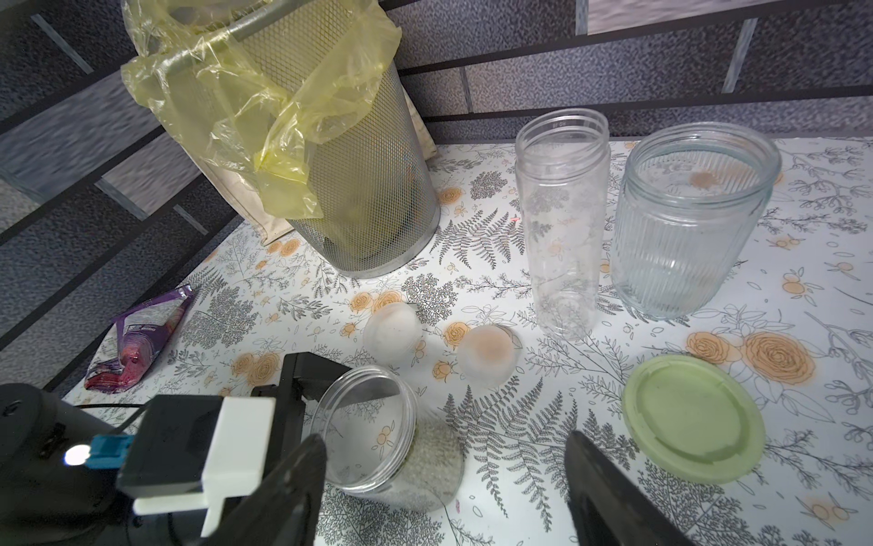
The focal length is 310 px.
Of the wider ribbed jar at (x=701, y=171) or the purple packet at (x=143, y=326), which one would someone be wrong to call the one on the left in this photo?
the wider ribbed jar

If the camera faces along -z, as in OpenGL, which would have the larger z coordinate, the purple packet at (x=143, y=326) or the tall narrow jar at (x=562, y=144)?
the tall narrow jar

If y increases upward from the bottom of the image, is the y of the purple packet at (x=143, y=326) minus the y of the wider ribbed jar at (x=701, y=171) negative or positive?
negative

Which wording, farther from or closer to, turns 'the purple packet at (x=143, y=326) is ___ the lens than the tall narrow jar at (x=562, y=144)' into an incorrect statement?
closer to

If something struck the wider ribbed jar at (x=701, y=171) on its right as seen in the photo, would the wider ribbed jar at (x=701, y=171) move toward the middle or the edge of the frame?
the middle

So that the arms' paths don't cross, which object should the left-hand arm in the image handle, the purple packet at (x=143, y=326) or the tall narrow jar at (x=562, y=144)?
the purple packet

